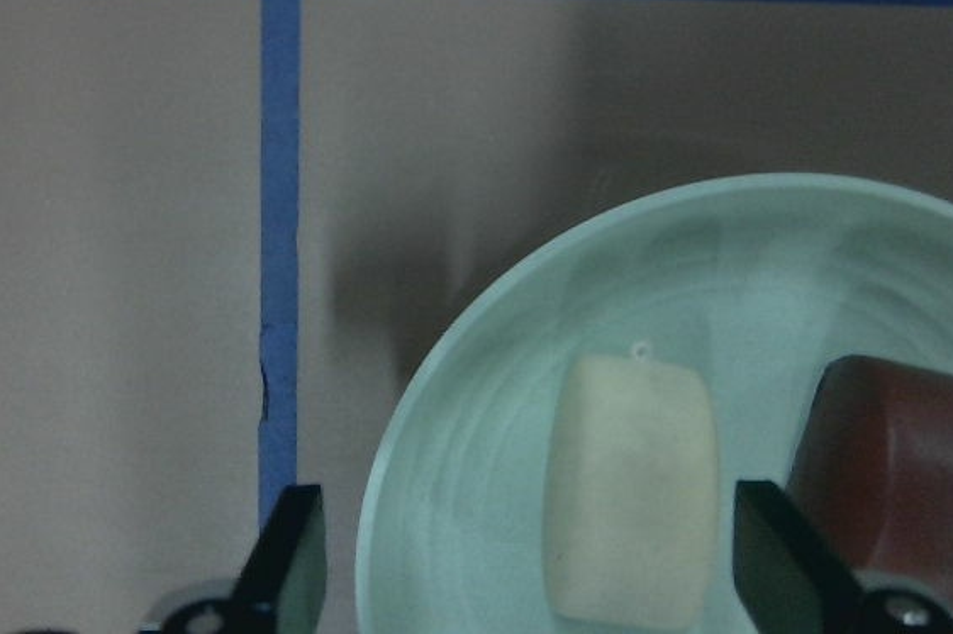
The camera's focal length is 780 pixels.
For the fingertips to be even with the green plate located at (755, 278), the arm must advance 4 cm.
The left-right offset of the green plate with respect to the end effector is 6 cm to the right.
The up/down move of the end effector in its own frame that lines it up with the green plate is 4 cm up.
